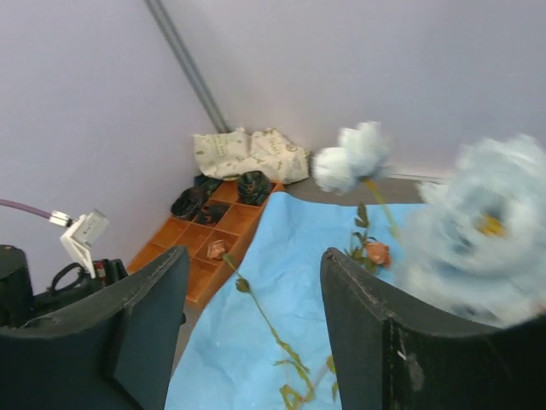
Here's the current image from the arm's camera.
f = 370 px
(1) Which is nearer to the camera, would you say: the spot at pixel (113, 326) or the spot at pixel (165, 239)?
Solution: The spot at pixel (113, 326).
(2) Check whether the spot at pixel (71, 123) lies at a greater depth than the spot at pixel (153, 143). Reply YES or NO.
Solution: NO.
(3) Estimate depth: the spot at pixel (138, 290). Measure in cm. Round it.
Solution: Approximately 9 cm.
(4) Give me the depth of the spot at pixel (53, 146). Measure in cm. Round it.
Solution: Approximately 71 cm.
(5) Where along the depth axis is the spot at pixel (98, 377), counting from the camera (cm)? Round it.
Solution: Approximately 7 cm.
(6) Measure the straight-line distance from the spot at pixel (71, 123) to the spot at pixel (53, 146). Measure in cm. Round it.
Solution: Approximately 6 cm.
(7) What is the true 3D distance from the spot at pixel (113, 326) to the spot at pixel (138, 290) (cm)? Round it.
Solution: Approximately 2 cm.
